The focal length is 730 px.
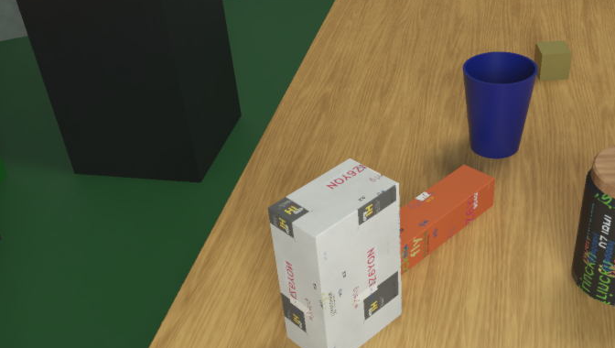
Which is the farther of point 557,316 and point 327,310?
point 557,316

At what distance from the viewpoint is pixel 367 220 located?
0.629m

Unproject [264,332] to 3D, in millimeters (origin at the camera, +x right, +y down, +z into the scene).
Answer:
(-43, 160, 729)

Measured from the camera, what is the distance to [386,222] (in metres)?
0.650

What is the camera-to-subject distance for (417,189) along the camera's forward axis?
35.55 inches

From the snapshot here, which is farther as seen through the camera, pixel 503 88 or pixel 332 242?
pixel 503 88

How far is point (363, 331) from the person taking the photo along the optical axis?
69.6cm

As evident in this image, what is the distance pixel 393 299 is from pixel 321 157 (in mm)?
312

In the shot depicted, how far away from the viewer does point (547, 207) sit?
85.0cm

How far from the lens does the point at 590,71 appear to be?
1108 mm

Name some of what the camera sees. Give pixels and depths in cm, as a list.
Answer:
- box [339, 260]: 62.3 cm
- cube [553, 60]: 107.9 cm
- cup [498, 103]: 88.3 cm

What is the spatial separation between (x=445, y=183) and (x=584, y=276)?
191mm

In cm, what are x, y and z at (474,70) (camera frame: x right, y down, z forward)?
(21.6, -13.3, 93.9)

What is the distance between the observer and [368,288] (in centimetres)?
67.2

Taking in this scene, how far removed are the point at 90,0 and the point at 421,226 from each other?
1.506 metres

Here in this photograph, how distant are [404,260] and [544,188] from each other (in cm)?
22.7

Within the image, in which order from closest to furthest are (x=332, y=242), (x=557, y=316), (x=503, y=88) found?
(x=332, y=242) < (x=557, y=316) < (x=503, y=88)

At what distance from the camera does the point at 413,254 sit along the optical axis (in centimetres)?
77.7
